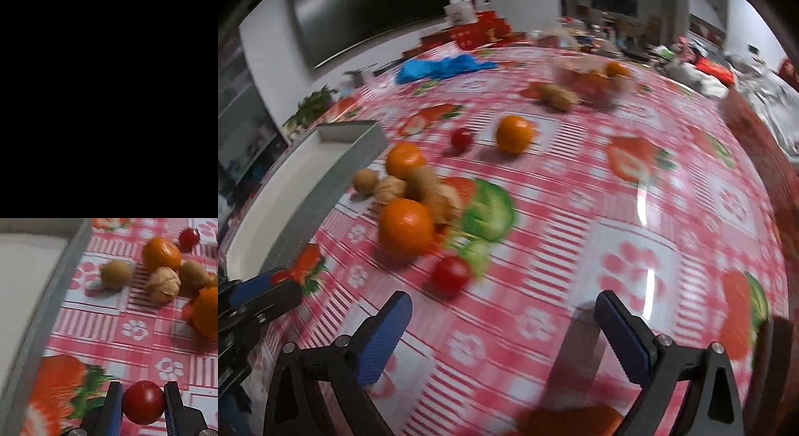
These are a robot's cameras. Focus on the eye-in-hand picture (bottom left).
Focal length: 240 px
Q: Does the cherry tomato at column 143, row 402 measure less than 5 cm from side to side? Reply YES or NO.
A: YES.
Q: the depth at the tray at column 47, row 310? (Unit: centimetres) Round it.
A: 16 cm.
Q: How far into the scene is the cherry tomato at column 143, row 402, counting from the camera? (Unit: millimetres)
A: 110 mm.
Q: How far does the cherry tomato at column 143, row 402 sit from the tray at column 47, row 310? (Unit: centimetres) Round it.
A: 9 cm.
